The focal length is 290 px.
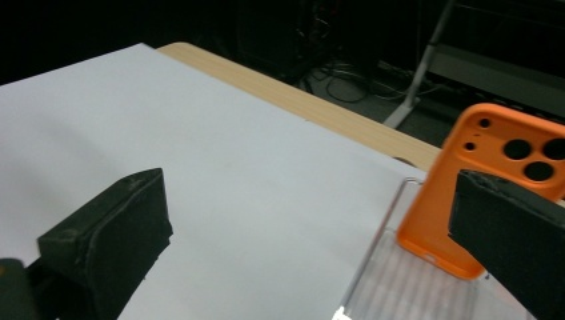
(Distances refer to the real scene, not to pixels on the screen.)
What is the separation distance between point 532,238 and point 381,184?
28.6 centimetres

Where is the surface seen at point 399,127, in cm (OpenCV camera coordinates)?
(62.3, -17.0, 153.7)

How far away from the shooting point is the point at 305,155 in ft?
1.229

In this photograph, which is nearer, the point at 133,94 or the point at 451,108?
the point at 133,94

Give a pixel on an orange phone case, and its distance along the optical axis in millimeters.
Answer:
[443, 211], 243 millimeters

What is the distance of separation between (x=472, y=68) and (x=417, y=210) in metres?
1.466

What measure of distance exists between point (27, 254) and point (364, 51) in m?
1.765

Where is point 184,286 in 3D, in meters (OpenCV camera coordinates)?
(-0.083, 0.108, 0.245)

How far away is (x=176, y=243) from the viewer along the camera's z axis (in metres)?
0.273

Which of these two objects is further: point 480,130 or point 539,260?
point 480,130

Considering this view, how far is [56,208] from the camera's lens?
291 mm

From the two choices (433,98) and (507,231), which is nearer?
(507,231)

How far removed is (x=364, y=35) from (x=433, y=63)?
42.8cm

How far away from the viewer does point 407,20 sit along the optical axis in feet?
5.093

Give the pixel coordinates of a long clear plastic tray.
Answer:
(407,286)

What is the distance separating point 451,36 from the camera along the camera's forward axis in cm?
150.5

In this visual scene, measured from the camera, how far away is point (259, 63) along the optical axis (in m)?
1.723

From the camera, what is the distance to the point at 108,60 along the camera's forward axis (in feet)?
1.717

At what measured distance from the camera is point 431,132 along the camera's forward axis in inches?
60.09
